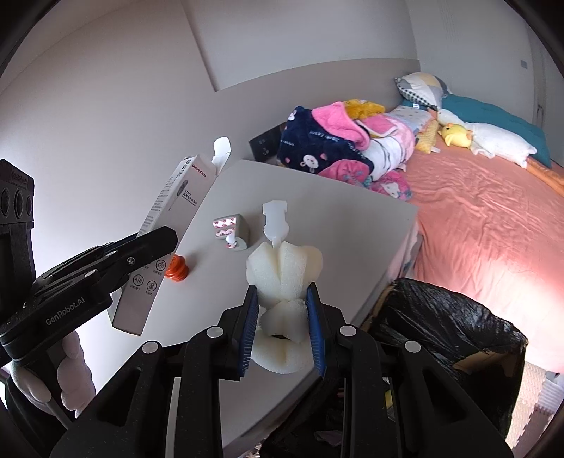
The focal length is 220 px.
Q1. Let me know the depth of point (232,166). In centimeters, please.
A1. 58.5 cm, roughly.

Q2. Taking point (274,290) as the reference, how far behind it is point (303,233) in depth? In centimeters, please.
A2. About 22.0 cm further away.

Q3. Hey, which is nearer the camera, point (450,123) or point (190,229)?
A3. The nearer one is point (190,229).

Q4. I want to know how far point (350,292) is from the camera. In centimeters, please.
A4. 24.4 cm, roughly.

